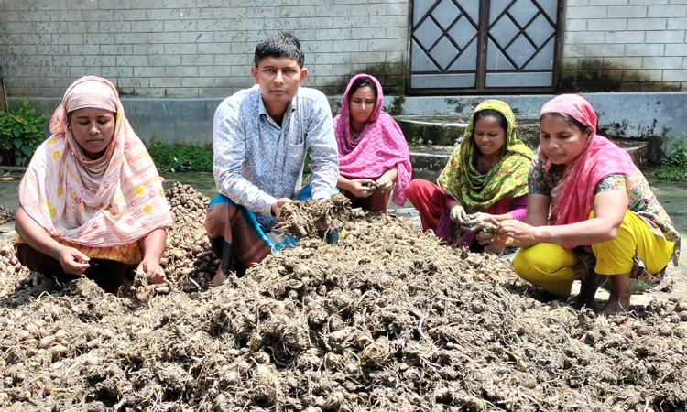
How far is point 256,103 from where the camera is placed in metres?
3.44

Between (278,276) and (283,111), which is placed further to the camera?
(283,111)

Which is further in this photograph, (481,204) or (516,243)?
(481,204)

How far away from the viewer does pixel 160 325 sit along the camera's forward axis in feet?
8.20

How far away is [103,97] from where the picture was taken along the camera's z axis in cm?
307

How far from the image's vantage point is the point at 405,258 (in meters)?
2.99

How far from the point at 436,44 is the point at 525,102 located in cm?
143

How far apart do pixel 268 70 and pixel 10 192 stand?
16.4ft

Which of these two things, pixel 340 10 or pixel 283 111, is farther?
pixel 340 10

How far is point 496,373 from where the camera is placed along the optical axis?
218 cm

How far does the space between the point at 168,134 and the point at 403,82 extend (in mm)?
3433

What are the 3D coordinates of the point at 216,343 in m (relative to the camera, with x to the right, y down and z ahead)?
(-0.49, 0.53, 2.23)

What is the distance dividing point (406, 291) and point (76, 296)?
1764 mm

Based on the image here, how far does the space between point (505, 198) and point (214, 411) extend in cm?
264

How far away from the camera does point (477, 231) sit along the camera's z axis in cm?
353

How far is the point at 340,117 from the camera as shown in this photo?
15.5ft

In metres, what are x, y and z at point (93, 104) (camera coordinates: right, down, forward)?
(-1.30, -0.53, 3.02)

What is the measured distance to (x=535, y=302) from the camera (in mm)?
3025

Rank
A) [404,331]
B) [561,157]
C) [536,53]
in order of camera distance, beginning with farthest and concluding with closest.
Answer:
[536,53], [561,157], [404,331]

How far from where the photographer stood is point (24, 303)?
316 cm

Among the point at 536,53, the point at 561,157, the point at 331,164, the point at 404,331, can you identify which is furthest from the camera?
the point at 536,53

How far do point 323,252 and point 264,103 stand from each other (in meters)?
1.02

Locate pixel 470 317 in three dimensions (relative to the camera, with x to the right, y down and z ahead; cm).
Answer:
(53, 47, 244)
